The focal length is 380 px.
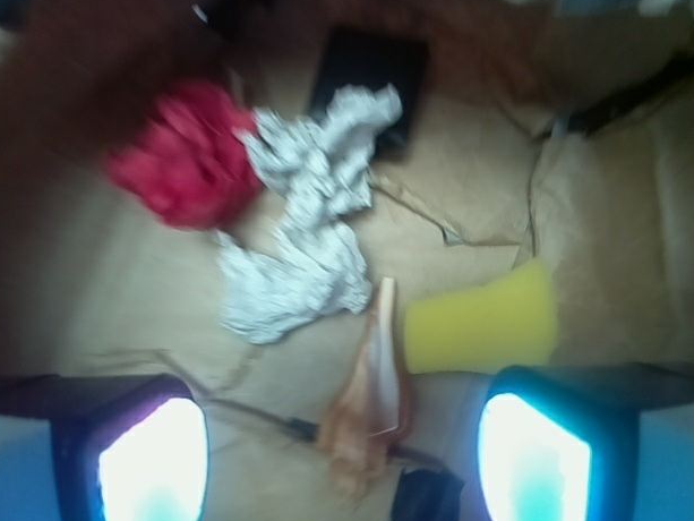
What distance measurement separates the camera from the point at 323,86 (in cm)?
14.3

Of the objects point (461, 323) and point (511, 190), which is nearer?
point (461, 323)

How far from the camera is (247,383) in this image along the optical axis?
5.82 inches

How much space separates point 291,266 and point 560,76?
122mm

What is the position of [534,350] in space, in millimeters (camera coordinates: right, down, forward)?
(66, 31, 129)

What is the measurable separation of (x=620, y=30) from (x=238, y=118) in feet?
0.409

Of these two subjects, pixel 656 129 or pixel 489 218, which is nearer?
pixel 656 129

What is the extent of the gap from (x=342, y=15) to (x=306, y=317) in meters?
0.124

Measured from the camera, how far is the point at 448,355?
0.425 ft

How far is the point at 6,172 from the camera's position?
118 millimetres

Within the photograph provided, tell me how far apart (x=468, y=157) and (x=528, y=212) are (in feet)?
0.113

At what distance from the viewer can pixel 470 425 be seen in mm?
147

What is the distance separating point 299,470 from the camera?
5.60 inches

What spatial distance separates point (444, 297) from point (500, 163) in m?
0.069

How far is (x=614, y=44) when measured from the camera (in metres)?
0.107

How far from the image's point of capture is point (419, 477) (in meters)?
0.142

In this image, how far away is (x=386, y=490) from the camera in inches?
5.55

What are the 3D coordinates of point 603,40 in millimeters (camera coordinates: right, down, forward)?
(79, -68, 109)

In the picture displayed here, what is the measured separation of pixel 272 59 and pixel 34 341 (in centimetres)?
15.2

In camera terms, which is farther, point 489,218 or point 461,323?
point 489,218

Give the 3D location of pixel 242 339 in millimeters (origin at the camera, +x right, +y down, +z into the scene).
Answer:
(-42, 32, 150)
